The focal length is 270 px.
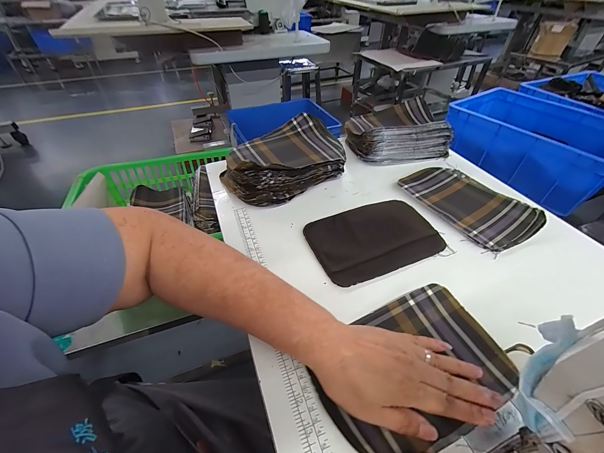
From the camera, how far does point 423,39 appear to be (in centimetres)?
204.3

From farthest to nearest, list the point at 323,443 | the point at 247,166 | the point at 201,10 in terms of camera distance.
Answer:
the point at 201,10 → the point at 247,166 → the point at 323,443

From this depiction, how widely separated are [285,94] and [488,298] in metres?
2.419

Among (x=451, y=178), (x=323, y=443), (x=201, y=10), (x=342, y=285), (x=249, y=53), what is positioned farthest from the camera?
(x=201, y=10)

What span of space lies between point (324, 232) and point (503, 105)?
3.994 ft

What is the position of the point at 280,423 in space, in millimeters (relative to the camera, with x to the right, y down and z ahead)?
(-20, 184, 249)

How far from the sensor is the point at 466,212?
18.07 inches

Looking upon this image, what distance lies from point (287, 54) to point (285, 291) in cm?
165.9

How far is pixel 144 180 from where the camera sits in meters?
0.799

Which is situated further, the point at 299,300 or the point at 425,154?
the point at 425,154

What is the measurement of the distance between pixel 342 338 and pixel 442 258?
0.221 m

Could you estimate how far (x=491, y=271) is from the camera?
378 millimetres

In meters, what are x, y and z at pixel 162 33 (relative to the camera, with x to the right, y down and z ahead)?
(-0.614, -0.846, 1.168)

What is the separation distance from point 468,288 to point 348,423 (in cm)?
24.5

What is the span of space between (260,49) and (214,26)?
0.330m

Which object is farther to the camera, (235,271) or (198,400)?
(198,400)

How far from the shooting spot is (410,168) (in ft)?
1.785

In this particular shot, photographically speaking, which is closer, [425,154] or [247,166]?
[247,166]

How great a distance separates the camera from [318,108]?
5.840ft

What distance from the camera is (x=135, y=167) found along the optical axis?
776 millimetres

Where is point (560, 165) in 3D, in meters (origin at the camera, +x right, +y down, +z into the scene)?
(0.782, -0.185, 0.807)

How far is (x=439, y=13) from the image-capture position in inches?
74.58

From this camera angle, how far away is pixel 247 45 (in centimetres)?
148.2
